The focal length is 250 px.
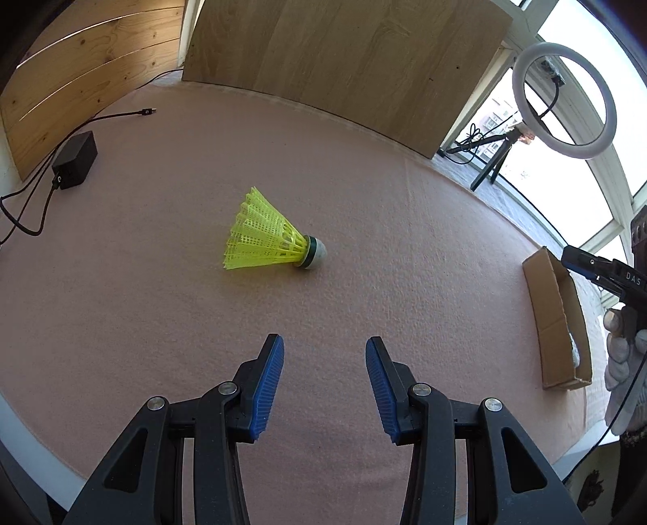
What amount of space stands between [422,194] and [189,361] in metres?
0.36

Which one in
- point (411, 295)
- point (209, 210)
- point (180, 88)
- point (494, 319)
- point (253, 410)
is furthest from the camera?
point (180, 88)

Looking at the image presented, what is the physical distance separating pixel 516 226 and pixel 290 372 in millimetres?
602

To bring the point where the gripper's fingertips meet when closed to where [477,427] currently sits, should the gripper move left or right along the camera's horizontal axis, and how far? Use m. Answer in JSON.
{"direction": "right", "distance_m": 0.048}

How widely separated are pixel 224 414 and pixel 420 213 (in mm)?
328

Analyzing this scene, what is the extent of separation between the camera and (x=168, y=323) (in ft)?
0.50

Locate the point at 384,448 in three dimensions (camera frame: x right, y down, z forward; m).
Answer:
(0.047, 0.136, 0.157)

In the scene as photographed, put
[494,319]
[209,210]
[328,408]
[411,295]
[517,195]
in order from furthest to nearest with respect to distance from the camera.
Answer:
[517,195], [494,319], [411,295], [209,210], [328,408]

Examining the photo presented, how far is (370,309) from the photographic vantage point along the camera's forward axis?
0.21 meters

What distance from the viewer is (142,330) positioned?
0.465 feet

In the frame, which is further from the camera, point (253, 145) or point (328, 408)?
point (253, 145)

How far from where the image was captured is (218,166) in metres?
0.24

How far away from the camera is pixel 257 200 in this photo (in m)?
0.16

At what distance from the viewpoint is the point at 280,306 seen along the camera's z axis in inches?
7.47

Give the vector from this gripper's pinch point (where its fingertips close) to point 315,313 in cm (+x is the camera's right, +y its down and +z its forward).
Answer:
(-0.7, -0.5, 6.6)

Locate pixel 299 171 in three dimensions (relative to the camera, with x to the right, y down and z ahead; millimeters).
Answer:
(-30, -123, 276)

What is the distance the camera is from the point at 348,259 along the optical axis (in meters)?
0.23

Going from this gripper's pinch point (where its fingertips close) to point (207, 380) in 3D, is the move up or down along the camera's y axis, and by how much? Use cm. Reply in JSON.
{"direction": "down", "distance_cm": 3.6}

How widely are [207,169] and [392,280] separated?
22.9cm

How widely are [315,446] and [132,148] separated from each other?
0.37m

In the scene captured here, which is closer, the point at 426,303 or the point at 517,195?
the point at 426,303

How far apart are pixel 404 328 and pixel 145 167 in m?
0.32

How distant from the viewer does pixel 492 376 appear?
225 mm

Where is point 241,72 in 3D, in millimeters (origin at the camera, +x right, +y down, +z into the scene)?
(-158, -385, 334)

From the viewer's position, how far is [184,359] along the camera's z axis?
0.476ft

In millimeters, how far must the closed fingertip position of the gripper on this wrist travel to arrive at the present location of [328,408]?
69
